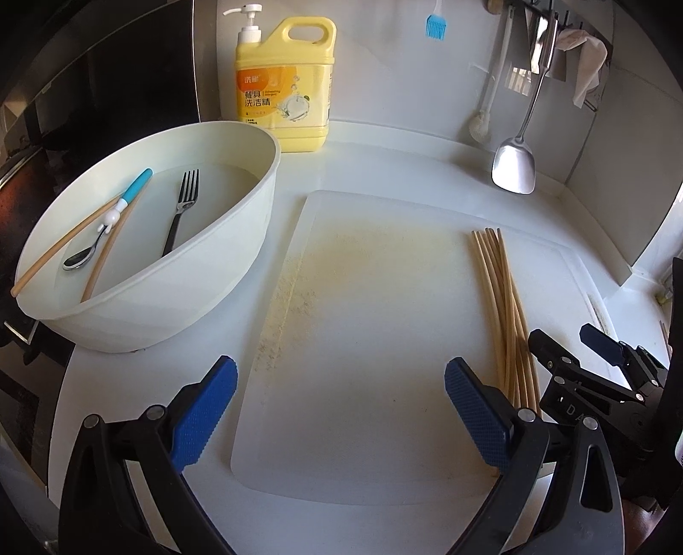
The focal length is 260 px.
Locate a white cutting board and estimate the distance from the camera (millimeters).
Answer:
[363,320], 173 millimeters

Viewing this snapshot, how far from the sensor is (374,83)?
329mm

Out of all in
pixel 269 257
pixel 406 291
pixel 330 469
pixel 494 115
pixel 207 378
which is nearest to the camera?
pixel 207 378

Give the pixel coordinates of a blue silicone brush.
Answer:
(435, 28)

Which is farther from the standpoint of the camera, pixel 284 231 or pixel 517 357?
pixel 284 231

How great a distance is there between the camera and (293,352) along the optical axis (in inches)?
6.10

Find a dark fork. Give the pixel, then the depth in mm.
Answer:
(182, 205), 219 mm

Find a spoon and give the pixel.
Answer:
(86,255)

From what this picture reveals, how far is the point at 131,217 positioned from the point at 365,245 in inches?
9.84

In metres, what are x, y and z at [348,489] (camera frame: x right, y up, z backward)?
(0.003, -0.107, -0.107)

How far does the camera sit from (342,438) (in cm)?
12.5

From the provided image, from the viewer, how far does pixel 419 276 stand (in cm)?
20.2

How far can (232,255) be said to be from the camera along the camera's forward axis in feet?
0.501

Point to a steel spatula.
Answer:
(515, 162)

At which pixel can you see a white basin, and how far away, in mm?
(239, 255), 162 mm

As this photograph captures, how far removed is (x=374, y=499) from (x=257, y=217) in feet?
0.604

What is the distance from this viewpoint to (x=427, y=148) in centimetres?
40.0

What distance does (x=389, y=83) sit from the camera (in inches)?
12.93

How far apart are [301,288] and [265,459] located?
0.117 meters

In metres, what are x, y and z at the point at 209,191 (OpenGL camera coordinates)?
(-0.140, 0.099, -0.240)

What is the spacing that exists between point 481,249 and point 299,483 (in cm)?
23.9

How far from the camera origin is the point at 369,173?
1.079 feet

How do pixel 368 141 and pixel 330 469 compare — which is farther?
pixel 368 141
